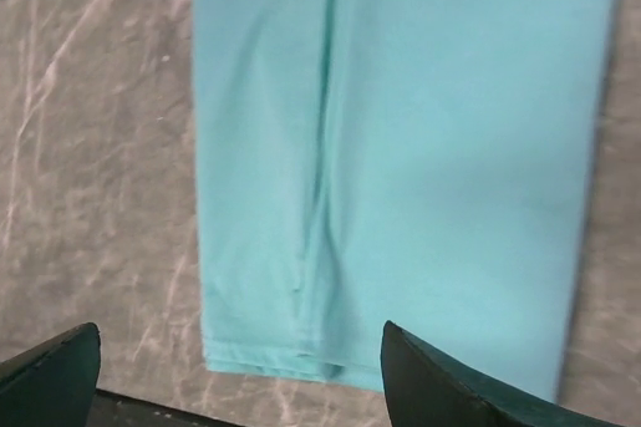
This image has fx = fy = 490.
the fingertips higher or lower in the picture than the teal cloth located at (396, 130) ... lower
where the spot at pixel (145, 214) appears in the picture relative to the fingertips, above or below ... above
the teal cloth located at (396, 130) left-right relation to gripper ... right
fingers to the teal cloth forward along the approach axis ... 0.148 m
